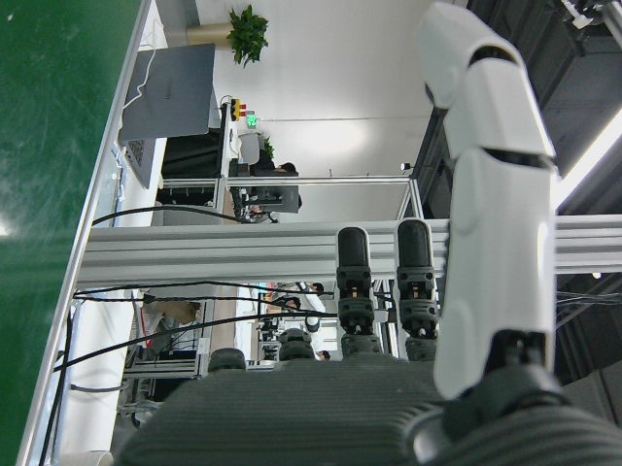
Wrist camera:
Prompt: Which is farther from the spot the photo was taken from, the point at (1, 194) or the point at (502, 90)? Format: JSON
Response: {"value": "point at (1, 194)"}

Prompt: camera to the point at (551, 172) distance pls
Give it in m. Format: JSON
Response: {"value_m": 0.099}

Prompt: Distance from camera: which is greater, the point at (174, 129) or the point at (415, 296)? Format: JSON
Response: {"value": "point at (174, 129)"}

